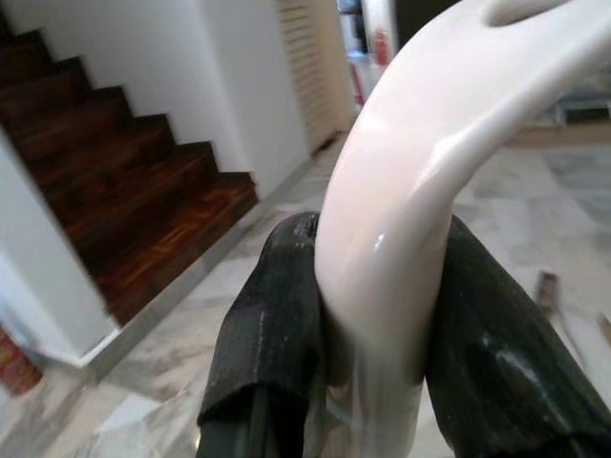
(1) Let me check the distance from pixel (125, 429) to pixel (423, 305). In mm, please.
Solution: roughly 1221 millimeters
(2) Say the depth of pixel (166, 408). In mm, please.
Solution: Its depth is about 1058 millimeters.
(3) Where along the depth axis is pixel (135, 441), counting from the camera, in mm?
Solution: 1001 millimeters or so.
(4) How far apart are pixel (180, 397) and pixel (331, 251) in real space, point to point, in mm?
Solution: It's about 1183 millimeters.
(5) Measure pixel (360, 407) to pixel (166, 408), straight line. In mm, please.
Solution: Around 1164 millimeters, point to point.
